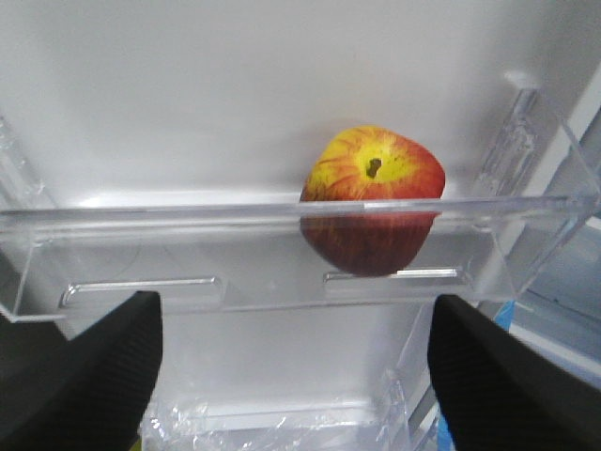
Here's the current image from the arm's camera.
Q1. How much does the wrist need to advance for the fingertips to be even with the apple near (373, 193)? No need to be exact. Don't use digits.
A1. Ninety millimetres.

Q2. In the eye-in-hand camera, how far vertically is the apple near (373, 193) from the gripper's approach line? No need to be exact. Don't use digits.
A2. Five millimetres up.

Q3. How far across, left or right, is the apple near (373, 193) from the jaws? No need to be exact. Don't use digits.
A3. Thirty-three millimetres right.

